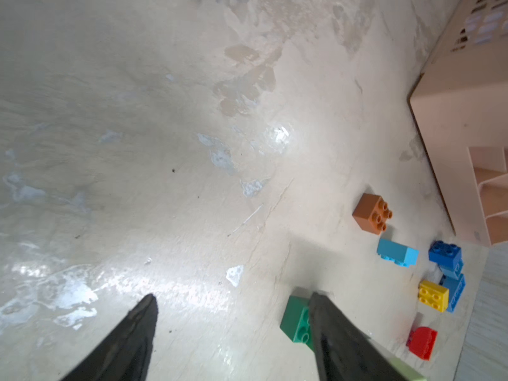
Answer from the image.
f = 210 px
[request] Looking at this image, would you say the light blue brick at x=392, y=251 sits more than 60 cm from the gripper's fingertips in a direct line? True or false?
[reply] false
[request] left or right: which way should the yellow brick at x=433, y=292 move to be centred horizontally in the shot?
[reply] left
[request] would the gripper's fingertips end up short of the yellow brick at x=433, y=292 after going 30 cm forward? True or false?
[reply] false
